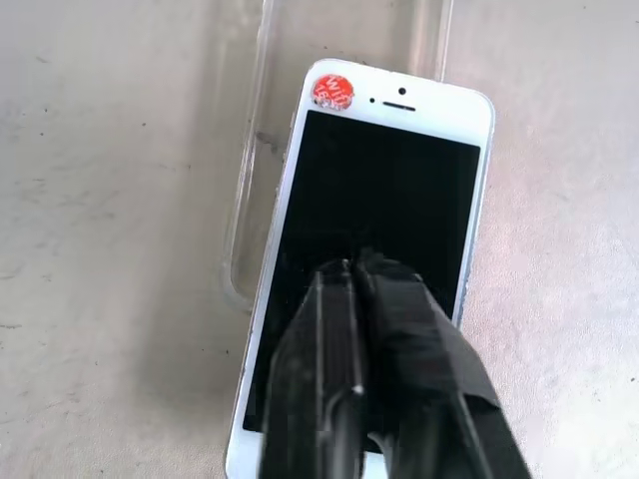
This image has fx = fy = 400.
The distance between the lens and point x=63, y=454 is 11.1 cm.
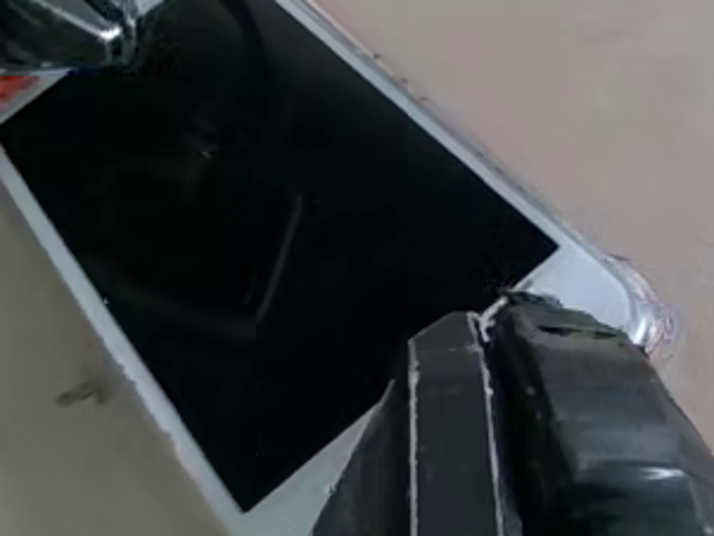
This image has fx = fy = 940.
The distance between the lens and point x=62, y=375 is 13.6 cm.
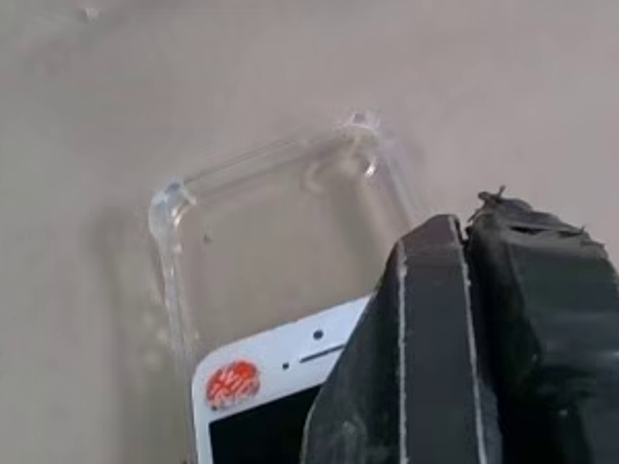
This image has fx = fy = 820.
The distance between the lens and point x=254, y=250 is 19.5 cm.
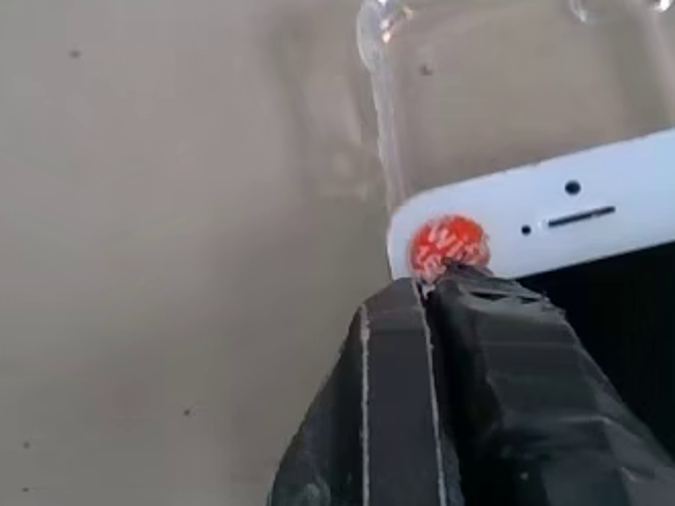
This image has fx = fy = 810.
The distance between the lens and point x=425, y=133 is 13.6 cm.
